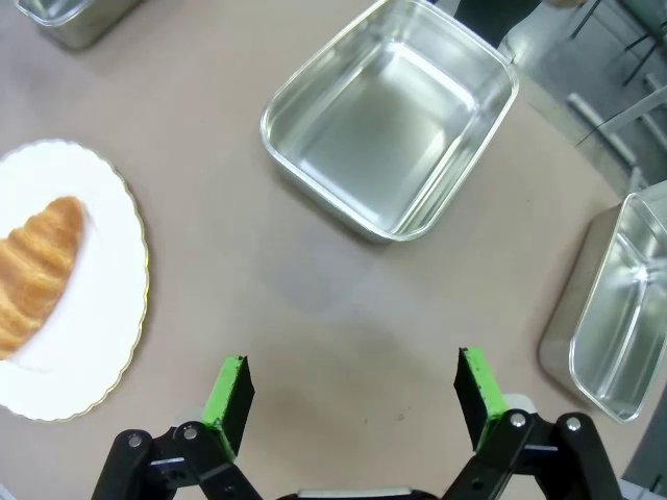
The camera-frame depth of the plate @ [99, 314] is 23 cm.
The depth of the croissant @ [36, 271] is 20 cm.
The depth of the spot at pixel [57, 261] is 22 cm.
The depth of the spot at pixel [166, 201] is 26 cm.
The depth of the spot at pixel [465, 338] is 27 cm.
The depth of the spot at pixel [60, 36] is 23 cm.
